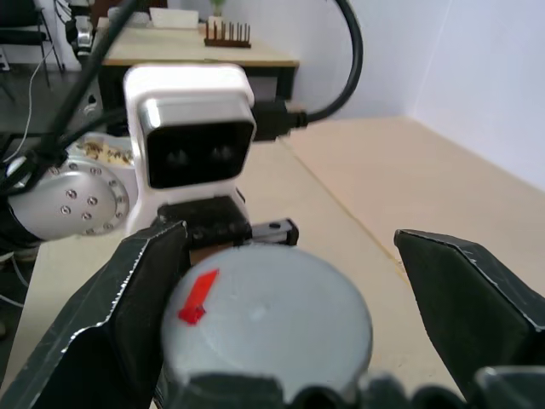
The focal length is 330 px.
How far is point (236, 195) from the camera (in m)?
0.166
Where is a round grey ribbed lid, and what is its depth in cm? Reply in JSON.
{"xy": [281, 315], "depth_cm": 7.5}
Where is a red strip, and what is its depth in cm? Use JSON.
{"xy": [192, 313], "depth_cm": 7.5}
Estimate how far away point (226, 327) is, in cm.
7.2
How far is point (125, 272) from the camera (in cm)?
6.5
